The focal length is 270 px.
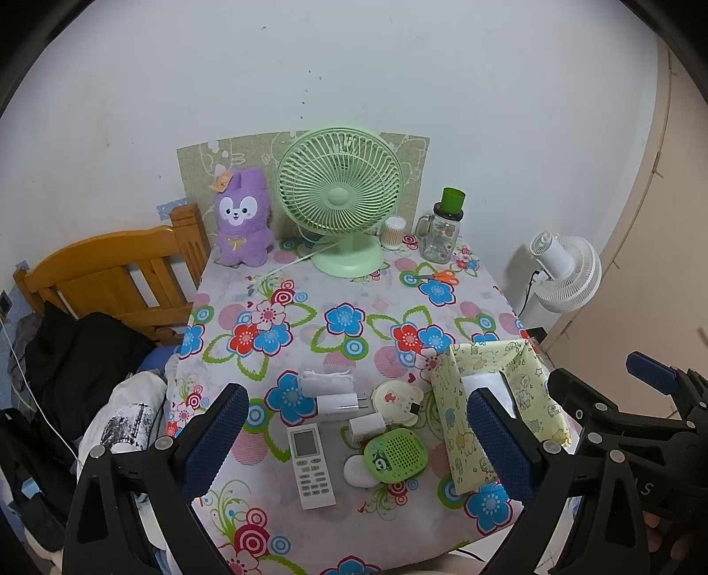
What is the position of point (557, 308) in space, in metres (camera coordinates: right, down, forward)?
(0.676, -0.001, 0.733)

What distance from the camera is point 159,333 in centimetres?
78.6

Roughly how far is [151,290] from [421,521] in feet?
2.90

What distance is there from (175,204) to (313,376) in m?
0.56

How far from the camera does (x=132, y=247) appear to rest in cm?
53.3

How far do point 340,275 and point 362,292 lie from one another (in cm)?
6.7

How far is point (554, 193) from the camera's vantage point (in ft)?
2.31

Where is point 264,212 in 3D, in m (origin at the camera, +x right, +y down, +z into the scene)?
(-0.205, -0.215, 0.553)

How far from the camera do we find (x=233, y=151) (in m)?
0.49

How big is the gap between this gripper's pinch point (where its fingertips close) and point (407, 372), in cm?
33.7

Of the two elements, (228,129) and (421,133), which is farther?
(421,133)

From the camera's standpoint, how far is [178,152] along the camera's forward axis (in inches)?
17.70

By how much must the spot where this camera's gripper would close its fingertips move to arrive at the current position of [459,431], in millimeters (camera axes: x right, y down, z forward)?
(133, 124, 179)

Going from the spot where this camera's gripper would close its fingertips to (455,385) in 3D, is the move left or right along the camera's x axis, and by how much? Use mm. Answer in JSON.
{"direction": "right", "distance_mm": 132}

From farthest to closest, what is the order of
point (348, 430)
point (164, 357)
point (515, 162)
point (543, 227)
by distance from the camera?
point (543, 227) → point (164, 357) → point (515, 162) → point (348, 430)

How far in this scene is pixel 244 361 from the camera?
437mm

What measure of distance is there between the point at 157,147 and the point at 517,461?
755 mm

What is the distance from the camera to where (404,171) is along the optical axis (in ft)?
2.02

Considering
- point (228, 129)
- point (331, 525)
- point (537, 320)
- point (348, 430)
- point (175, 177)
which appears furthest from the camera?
point (537, 320)

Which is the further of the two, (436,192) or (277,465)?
(436,192)

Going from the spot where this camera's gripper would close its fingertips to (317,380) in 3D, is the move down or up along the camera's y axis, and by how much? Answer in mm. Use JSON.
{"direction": "down", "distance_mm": 68}

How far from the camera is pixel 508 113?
0.50 meters

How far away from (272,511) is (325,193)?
0.48 metres

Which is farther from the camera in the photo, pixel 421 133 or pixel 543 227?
pixel 543 227

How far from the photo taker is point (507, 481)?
2.75 inches

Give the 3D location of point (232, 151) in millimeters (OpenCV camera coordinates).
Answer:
(-282, -357, 491)

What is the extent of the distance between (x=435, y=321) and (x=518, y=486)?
0.48 metres
